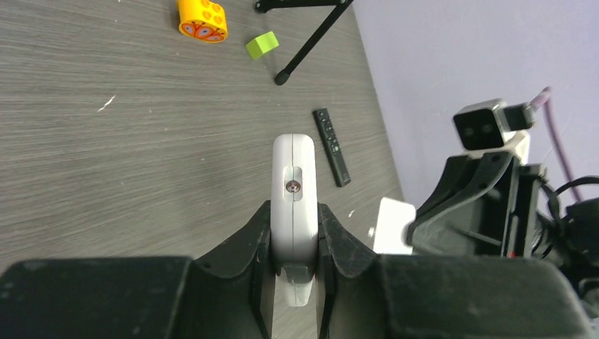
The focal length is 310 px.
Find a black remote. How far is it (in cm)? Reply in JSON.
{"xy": [321, 113], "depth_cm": 56.9}
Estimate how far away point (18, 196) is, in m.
0.234
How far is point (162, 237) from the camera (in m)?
0.312
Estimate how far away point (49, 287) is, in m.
0.032
